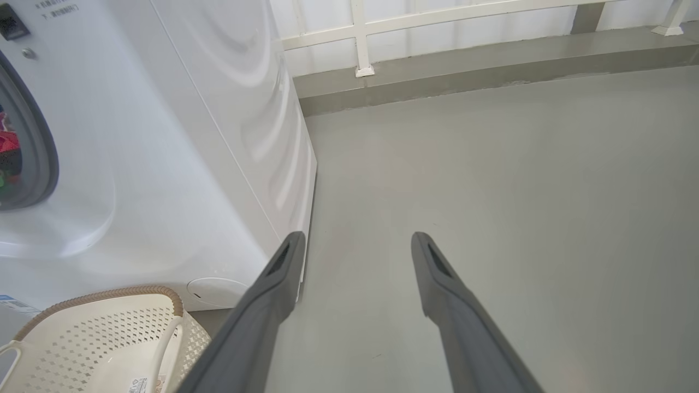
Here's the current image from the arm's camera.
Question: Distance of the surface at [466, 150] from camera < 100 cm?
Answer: Yep

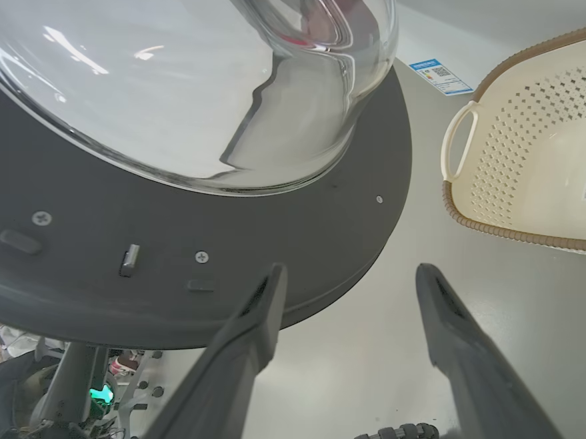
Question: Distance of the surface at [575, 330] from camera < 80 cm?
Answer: Yep

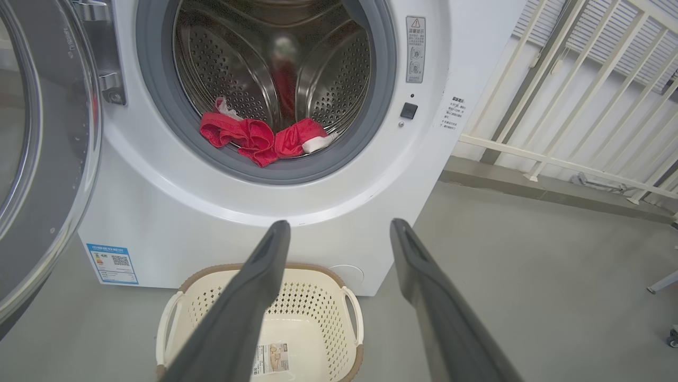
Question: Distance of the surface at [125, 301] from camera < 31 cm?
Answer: Nope

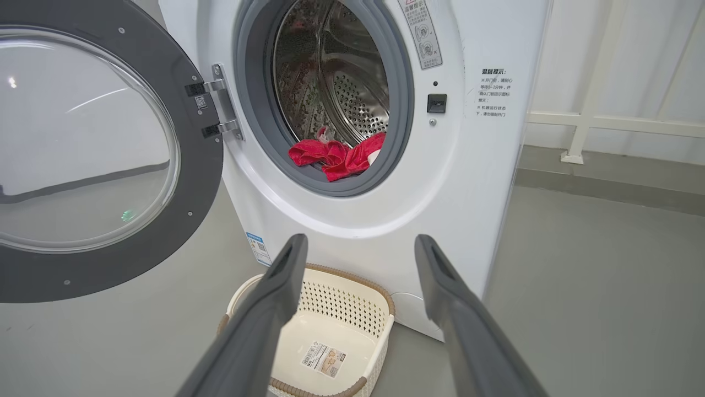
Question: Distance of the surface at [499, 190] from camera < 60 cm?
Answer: Yep

